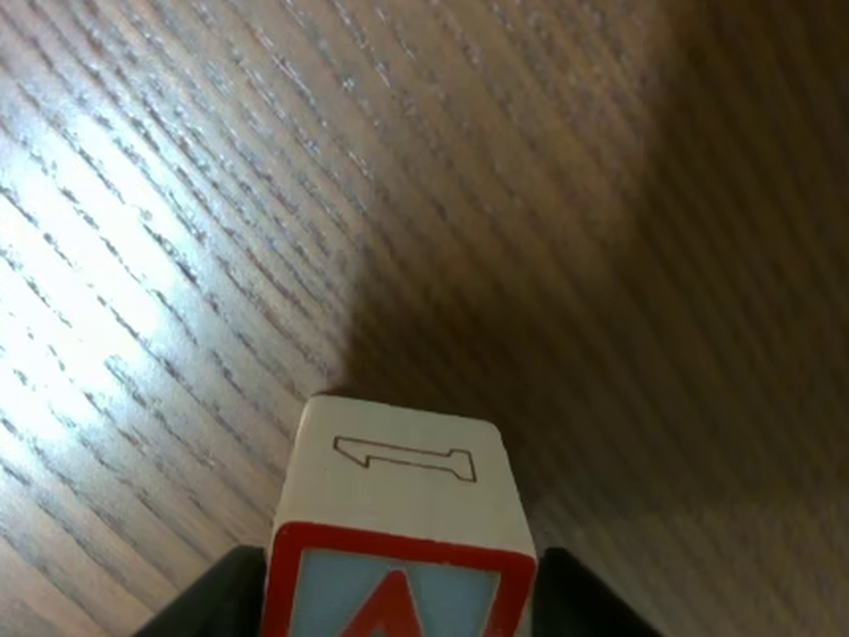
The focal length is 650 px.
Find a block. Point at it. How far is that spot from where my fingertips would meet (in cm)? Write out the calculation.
Where the fingertips would meet: pixel (388, 580), depth ≈ 9.5 cm
Block: pixel (400, 552), depth ≈ 7.2 cm
Forward = object depth - fingertip depth = 7.2 - 9.5 = -2.3 cm
Right of the fingertips ≈ 0.2 cm
Down from the fingertips ≈ -1.1 cm
Straight-line distance = √(forward² + right² + down²) = √((-2.3)² + 0.2² + (-1.1)²) = 2.6 cm
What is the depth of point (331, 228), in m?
0.09
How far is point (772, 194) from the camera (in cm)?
8.7
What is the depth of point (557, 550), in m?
0.09
